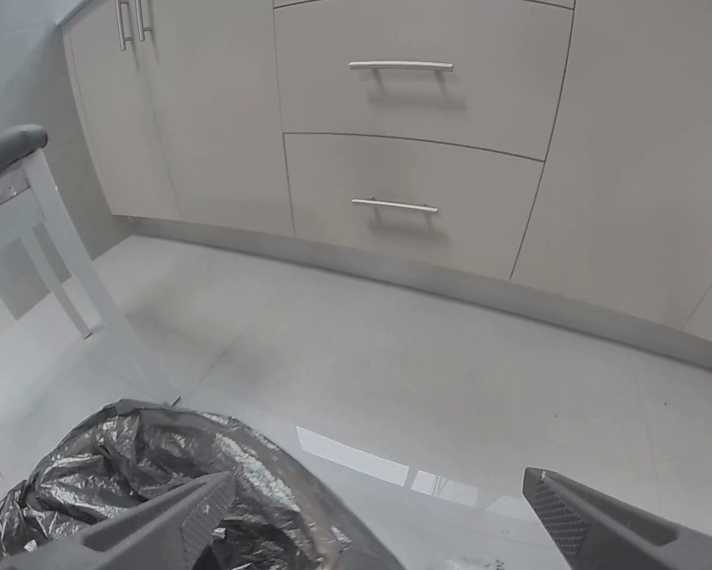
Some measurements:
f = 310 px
Prompt: What's the depth to the point at x=252, y=143?
Response: 0.581 meters.

Prompt: How far does the camera sit from the point at x=496, y=194?
Response: 0.460 meters.

Prompt: camera to the point at x=268, y=222 distance pls
Response: 0.685 meters.

Prompt: Checking: how far is the point at x=140, y=140 from my camera right now?
Response: 0.681 meters.

Prompt: How far back from the lens is the point at x=492, y=459?
Response: 0.371 meters.

